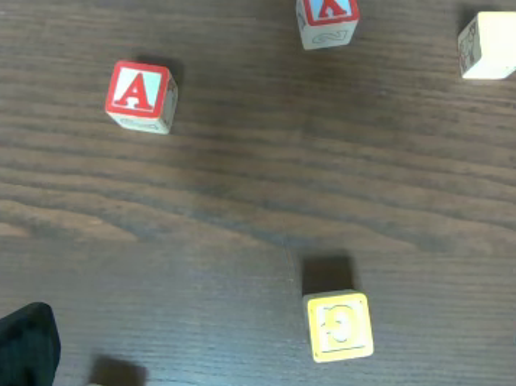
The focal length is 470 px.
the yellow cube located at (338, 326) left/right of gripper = right
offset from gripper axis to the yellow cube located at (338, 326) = right: 0.027 meters and down: 0.101 meters
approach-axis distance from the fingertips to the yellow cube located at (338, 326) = 0.102 meters
